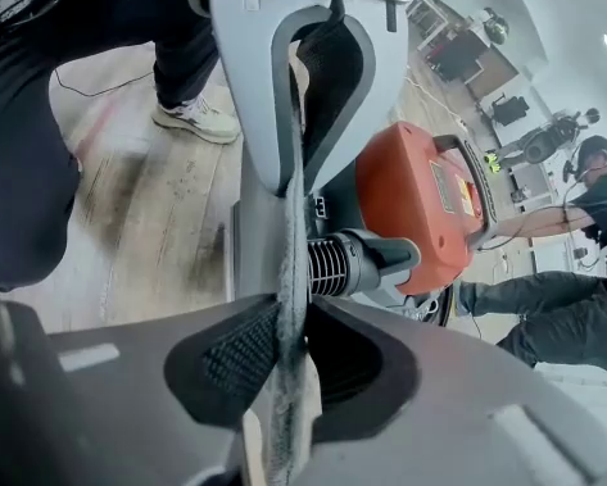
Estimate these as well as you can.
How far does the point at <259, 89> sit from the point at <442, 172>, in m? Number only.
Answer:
0.240
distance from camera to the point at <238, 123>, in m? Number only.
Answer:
0.523
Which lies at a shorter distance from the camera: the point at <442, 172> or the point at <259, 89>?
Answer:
point at <259, 89>
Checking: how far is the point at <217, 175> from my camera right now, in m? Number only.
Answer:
0.522
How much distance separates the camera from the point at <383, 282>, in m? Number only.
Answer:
0.192
